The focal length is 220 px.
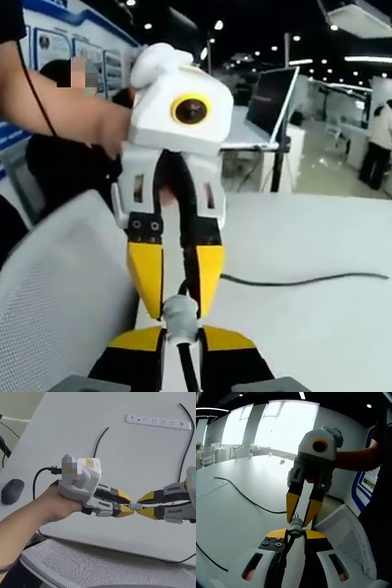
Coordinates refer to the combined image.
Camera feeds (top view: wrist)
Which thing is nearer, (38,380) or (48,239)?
(38,380)

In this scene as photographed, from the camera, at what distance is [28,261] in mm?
198

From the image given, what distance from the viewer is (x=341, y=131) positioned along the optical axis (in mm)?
3820

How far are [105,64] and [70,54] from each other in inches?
31.87

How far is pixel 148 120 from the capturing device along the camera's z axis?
5.55 inches

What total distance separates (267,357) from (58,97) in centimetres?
45.4

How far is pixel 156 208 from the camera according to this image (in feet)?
0.484

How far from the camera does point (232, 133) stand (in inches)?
27.31

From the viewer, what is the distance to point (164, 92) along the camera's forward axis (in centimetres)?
13.0

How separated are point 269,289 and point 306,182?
8.789ft

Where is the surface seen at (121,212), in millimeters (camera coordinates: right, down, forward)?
(-50, 11, 140)

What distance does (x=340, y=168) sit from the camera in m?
3.218

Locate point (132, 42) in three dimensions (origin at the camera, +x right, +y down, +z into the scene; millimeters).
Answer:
(-974, -2660, 2958)

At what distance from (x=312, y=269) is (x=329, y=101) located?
17.751 feet

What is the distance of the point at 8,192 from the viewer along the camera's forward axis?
0.924 m

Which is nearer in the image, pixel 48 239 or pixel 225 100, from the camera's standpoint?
pixel 225 100

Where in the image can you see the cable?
(192, 376)

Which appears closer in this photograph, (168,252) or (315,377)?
(315,377)
